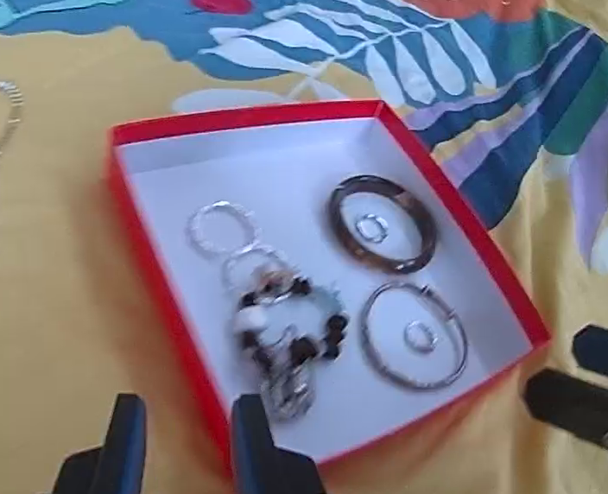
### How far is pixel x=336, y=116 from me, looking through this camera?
About 365mm from the camera.

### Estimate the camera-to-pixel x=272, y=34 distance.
The camera is 437mm from pixel x=272, y=34.

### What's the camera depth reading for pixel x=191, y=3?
458mm or so.

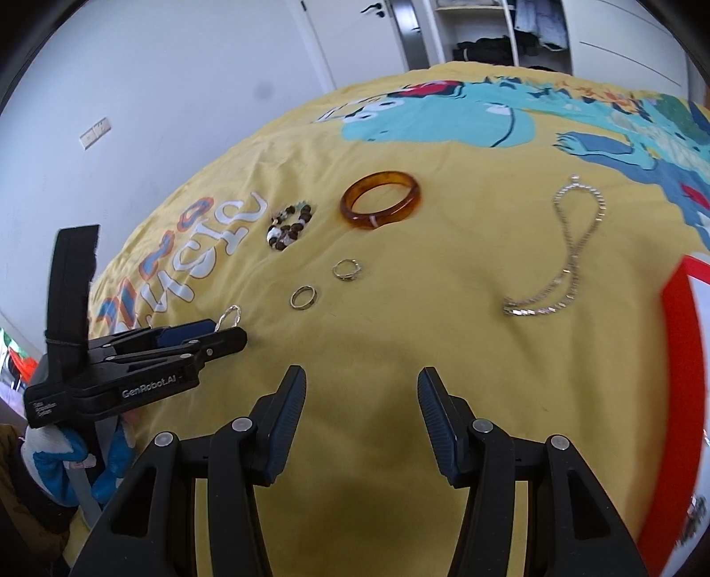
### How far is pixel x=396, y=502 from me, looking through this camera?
About 100mm from the camera.

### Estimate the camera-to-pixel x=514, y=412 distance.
The camera is 109mm from pixel x=514, y=412.

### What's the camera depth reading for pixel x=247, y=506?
44mm or so.

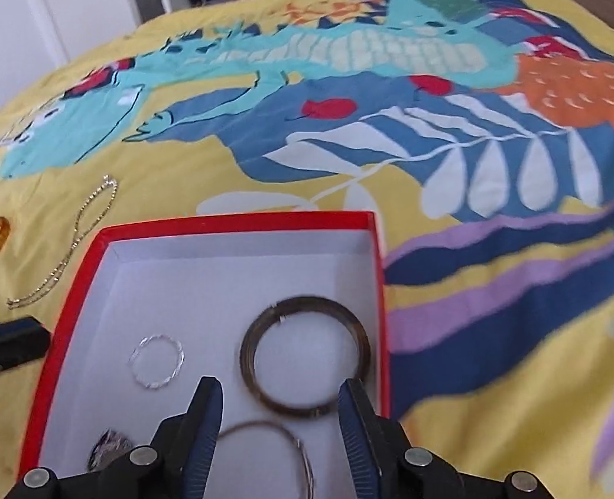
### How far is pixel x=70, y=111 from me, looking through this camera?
About 553mm from the camera.

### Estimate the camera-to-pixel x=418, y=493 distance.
The camera is 62mm from pixel x=418, y=493.

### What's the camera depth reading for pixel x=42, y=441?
158mm or so.

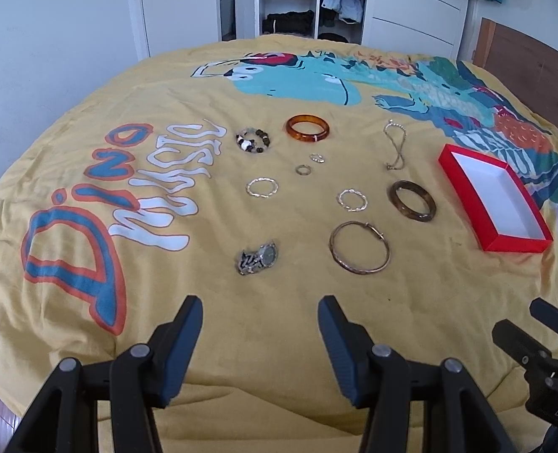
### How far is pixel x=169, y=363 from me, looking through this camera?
About 68mm from the camera.

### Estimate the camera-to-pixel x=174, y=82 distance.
The camera is 587mm from pixel x=174, y=82.

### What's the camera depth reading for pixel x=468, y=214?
320mm or so.

